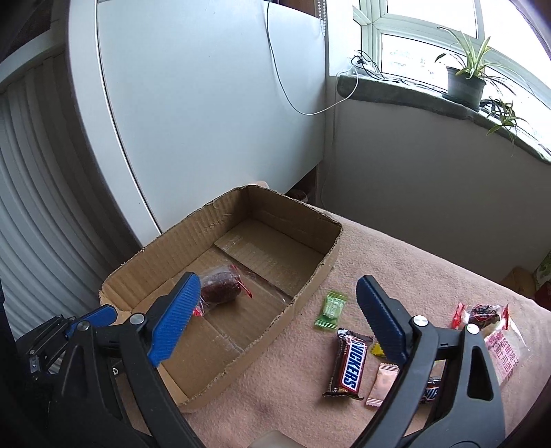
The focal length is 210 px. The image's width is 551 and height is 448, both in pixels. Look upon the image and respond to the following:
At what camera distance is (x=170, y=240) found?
242 millimetres

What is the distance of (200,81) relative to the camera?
0.853 ft

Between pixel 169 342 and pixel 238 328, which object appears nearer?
pixel 169 342

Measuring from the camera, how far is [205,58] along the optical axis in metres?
0.243

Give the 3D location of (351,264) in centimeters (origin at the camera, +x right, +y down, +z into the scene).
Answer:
(9.7, 6.0, 26.1)

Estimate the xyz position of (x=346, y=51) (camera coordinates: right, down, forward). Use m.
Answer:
(0.265, -0.630, 0.590)

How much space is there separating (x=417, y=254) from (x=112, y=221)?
53.2 cm

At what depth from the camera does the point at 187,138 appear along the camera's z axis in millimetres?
288

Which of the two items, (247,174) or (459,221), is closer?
(247,174)

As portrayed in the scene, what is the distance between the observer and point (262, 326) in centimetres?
20.3

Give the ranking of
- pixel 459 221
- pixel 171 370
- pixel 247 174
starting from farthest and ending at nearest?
pixel 459 221, pixel 247 174, pixel 171 370

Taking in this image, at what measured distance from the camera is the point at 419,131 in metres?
0.482

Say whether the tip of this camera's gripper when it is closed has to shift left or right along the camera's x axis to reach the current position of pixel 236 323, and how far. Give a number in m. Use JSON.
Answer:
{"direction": "left", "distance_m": 0.044}

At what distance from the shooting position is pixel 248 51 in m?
0.299

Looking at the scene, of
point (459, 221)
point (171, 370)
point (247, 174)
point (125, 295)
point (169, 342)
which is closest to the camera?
point (169, 342)

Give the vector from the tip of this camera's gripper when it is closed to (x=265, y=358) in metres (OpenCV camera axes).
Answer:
(-0.012, 0.104, 0.050)

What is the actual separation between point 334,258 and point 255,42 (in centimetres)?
40.0

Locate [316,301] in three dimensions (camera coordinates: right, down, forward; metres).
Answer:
(0.045, 0.095, 0.227)

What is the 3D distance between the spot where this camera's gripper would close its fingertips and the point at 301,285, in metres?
0.120

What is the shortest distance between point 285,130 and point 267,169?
4.37 inches

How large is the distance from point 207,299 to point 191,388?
0.102m

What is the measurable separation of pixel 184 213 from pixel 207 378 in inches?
10.20

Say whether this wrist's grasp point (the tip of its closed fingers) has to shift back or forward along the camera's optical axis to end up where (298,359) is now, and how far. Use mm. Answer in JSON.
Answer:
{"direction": "forward", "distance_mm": 48}

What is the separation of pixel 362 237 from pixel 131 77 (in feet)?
1.253

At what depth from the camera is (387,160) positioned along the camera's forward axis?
1.976 ft

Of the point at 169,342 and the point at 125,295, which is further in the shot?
the point at 125,295

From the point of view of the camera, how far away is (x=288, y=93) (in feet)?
1.463
